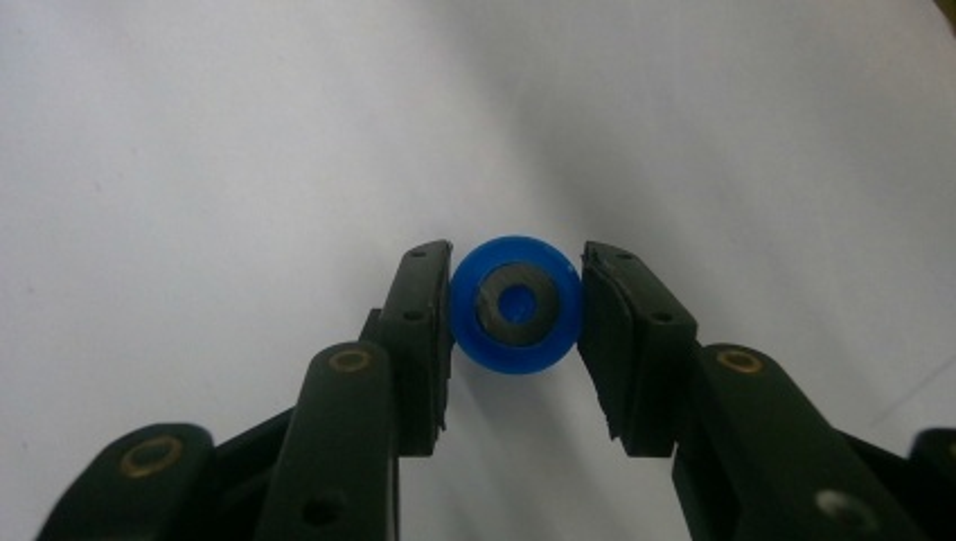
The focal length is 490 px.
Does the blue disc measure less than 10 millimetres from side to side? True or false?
false
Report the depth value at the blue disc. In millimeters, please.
89
